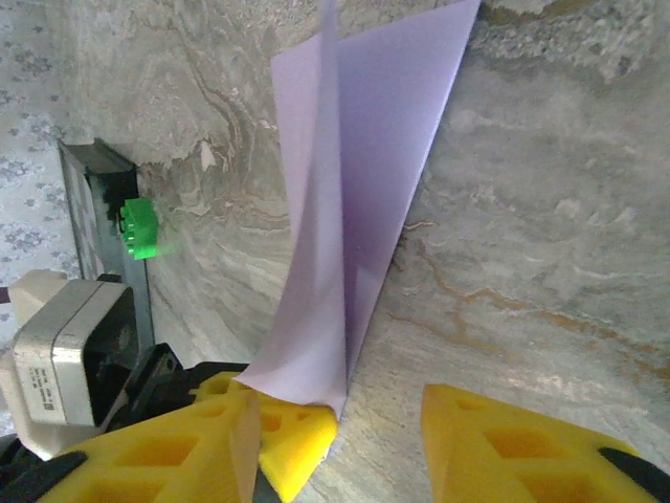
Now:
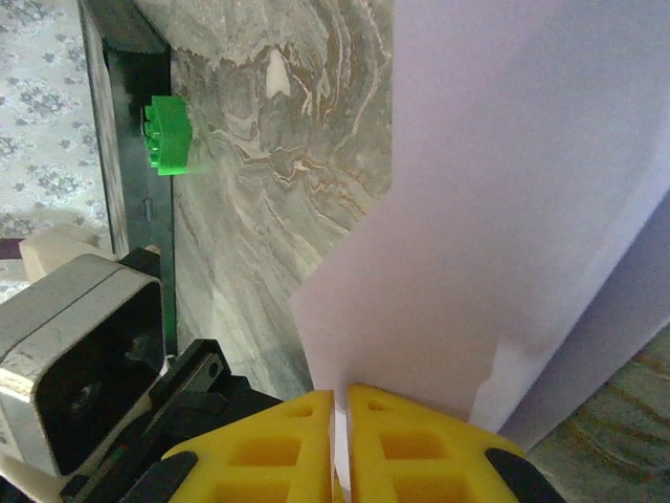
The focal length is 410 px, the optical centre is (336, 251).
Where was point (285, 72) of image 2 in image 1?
[210, 152]
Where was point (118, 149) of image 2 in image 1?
[100, 249]
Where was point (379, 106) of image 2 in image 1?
[257, 150]
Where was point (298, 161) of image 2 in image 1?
[227, 202]
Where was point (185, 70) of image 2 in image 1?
[148, 177]
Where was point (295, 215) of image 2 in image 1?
[231, 237]
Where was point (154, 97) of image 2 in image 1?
[126, 200]
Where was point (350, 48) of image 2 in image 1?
[239, 127]
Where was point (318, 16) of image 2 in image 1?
[222, 115]
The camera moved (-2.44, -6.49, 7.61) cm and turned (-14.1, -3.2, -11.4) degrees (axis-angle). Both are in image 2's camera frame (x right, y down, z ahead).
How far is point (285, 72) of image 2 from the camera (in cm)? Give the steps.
Same point in image 1: (210, 152)
Lens distortion: small
Corrected for the turn = (210, 152) rotated by (14.1, 3.2, 11.4) degrees = (257, 15)
Disparity in y = 15 − 72 = -57 px
Pixels from centre = 15 − 251 = -236 px
Depth = (focal length × move down − pixels from centre × move ahead) / disparity = (410 × (-6.49) − (-236) × 7.61) / (-57) = (-2660.9 − (-1795.96)) / (-57) = -864.94 / (-57) = 15.2 cm
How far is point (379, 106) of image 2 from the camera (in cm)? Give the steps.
Same point in image 1: (257, 150)
Lens distortion: small
Corrected for the turn = (257, 150) rotated by (14.1, 3.2, 11.4) degrees = (308, 22)
Disparity in y = 22 − 106 = -84 px
Pixels from centre = 22 − 251 = -229 px
Depth = (focal length × move down − pixels from centre × move ahead) / disparity = (410 × (-6.49) − (-229) × 7.61) / (-84) = (-2660.9 − (-1742.69)) / (-84) = -918.21 / (-84) = 10.9 cm
